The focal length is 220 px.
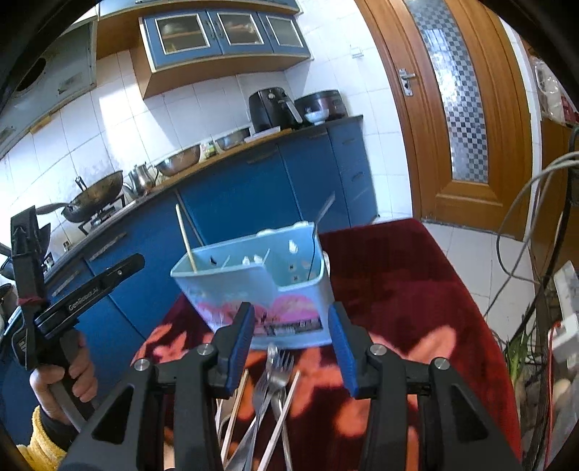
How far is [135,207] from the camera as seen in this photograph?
0.534 metres

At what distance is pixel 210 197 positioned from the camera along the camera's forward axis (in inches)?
28.54

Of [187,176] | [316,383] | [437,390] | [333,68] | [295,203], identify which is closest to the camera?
[437,390]

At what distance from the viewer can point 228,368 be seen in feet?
0.234

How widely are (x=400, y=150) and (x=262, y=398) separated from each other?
150.4cm

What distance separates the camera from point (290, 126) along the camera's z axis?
3.584 feet

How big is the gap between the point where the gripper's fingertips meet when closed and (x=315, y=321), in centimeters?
13.4

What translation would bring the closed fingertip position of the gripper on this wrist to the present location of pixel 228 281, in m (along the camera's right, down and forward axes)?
(-0.068, -0.005, 0.103)

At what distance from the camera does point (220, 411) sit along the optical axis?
0.652ft

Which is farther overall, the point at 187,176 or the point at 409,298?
the point at 187,176

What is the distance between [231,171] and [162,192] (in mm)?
269

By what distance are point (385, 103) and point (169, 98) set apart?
4.252ft

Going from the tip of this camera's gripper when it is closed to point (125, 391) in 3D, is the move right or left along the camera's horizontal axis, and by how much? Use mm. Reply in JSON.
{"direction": "left", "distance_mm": 59}

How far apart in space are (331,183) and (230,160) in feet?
2.019

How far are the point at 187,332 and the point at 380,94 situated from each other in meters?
1.536

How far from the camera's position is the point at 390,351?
0.074 m

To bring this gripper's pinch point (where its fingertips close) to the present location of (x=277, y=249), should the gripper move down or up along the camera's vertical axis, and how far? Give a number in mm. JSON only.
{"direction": "up", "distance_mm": 40}

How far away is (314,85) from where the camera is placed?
1.297m

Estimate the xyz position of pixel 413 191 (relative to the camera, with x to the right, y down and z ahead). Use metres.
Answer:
(0.842, -0.411, 1.311)

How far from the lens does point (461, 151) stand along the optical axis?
92.3cm

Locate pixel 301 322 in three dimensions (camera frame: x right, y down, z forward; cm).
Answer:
(1.4, 8.4, 25.4)

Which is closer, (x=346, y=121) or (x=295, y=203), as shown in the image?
(x=295, y=203)

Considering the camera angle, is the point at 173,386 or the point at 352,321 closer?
the point at 173,386

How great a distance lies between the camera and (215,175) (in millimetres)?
721

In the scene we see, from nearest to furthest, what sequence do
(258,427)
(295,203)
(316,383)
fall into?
(258,427), (316,383), (295,203)

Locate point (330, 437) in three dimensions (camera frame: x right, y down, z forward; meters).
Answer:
(0.039, 0.179, 0.157)

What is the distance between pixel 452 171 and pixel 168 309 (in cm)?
163.4
